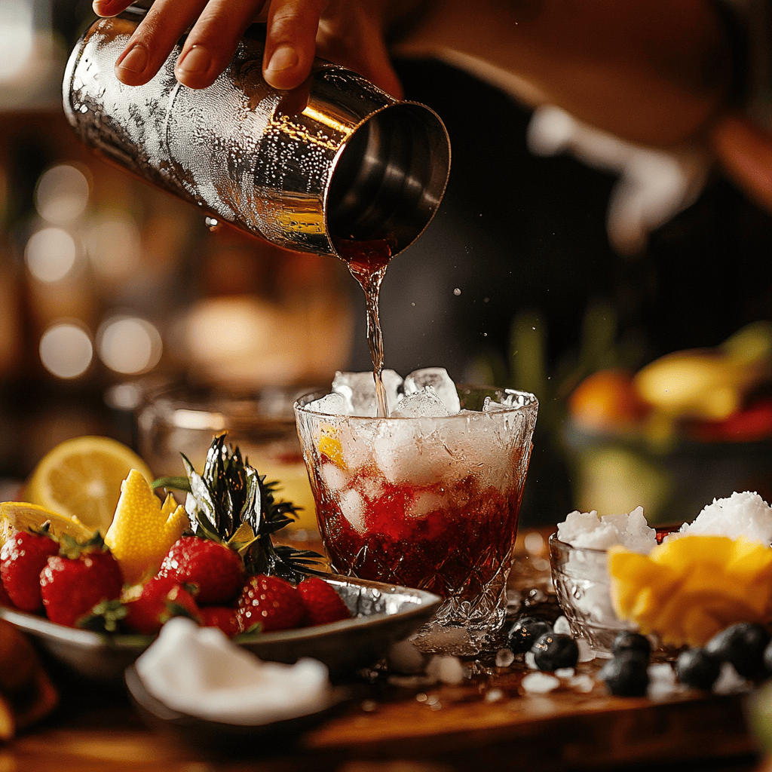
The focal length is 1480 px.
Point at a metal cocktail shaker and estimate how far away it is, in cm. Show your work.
Position in the image: (264, 142)
Edge pixels: (63, 87), (443, 192)
Apparent span = √((443 − 63)² + (192 − 87)²) = 394 px
Physical span ≈ 14.9 cm
Distance = focal length × physical span / apparent span = 1480 × 14.9 / 394 = 56.0 cm
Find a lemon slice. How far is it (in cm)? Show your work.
Position in the image: (84, 479)
Edge pixels: (26, 496), (145, 462)
Apparent span = √((145 − 26)² + (496 − 462)²) = 124 px
Physical span ≈ 5.5 cm
Distance = focal length × physical span / apparent span = 1480 × 5.5 / 124 = 65.6 cm
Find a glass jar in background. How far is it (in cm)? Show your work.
Position in the image: (243, 427)
Edge pixels: (139, 405), (304, 467)
Apparent span = √((304 − 139)² + (467 − 405)²) = 176 px
Physical span ≈ 9.0 cm
Distance = focal length × physical span / apparent span = 1480 × 9.0 / 176 = 75.7 cm
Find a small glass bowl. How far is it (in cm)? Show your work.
Position in the image: (585, 593)
Edge pixels: (554, 534), (610, 652)
Apparent span = √((610 − 554)² + (652 − 534)²) = 131 px
Physical span ≈ 4.5 cm
Distance = focal length × physical span / apparent span = 1480 × 4.5 / 131 = 50.8 cm
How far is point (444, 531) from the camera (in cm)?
53.1
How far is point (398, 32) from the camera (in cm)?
70.3
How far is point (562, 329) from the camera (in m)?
1.018
